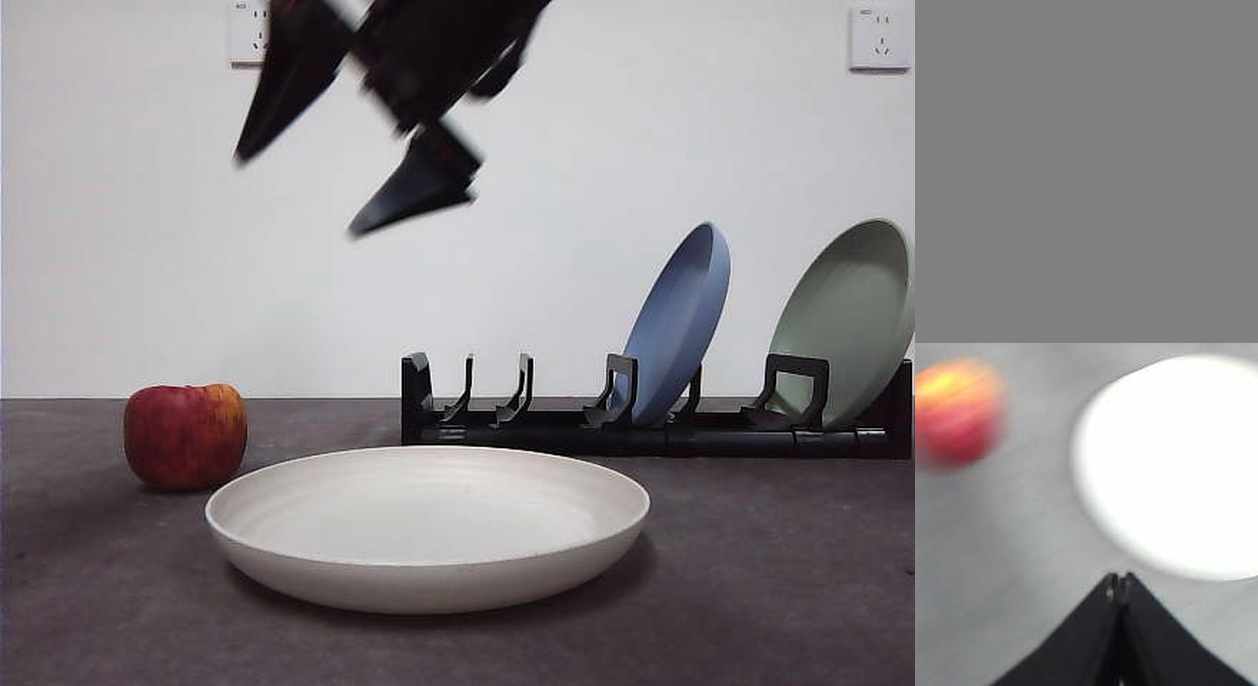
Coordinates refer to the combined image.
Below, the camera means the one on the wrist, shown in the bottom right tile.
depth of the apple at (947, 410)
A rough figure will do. ~43 centimetres
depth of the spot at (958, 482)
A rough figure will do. ~48 centimetres
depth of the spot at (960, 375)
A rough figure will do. ~44 centimetres
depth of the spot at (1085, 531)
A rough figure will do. ~46 centimetres
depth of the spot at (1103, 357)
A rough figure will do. ~54 centimetres
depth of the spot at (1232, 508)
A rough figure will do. ~47 centimetres
